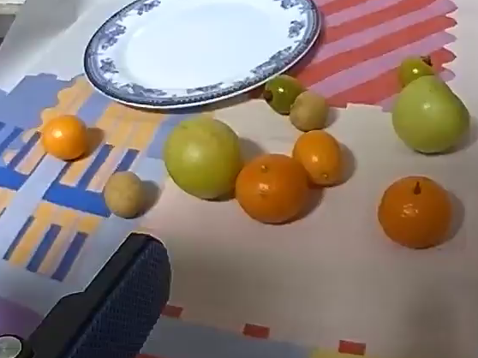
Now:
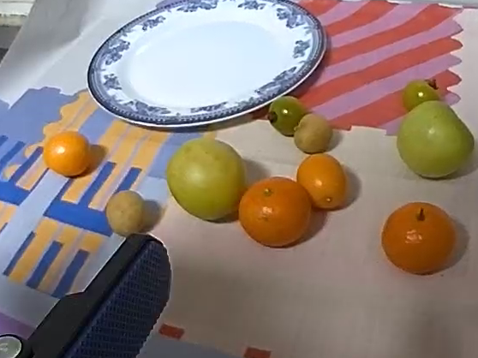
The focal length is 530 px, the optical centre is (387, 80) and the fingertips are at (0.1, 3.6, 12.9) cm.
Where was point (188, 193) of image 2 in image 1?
[186, 173]
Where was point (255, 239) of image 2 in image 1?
[252, 216]
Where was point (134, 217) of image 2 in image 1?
[132, 198]
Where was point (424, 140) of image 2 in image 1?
[419, 116]
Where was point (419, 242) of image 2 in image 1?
[415, 215]
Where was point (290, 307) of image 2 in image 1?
[288, 284]
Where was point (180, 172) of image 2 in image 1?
[177, 152]
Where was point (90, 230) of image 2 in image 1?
[88, 212]
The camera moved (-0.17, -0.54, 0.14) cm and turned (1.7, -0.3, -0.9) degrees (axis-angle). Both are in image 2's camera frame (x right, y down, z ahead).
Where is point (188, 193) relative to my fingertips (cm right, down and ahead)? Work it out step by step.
Match in image 1: (186, 173)
Lens distortion: too large to triangulate
Estimated depth ≈ 29.1 cm
Right of the camera ≈ -11.7 cm
Down from the camera ≈ 6.7 cm
Offset = (right, down, depth) − fingertips = (-11.7, 6.7, 29.1) − (0.1, 3.6, 12.9) = (-11.8, 3.1, 16.2) cm
Between the fingers? no
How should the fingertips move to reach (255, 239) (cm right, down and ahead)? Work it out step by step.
Match in image 1: (252, 216)
Lens distortion: too large to triangulate
Estimated depth ≈ 28.7 cm
Right of the camera ≈ -7.6 cm
Down from the camera ≈ 9.1 cm
Offset = (right, down, depth) − fingertips = (-7.6, 9.1, 28.7) − (0.1, 3.6, 12.9) = (-7.7, 5.5, 15.8) cm
Between the fingers? no
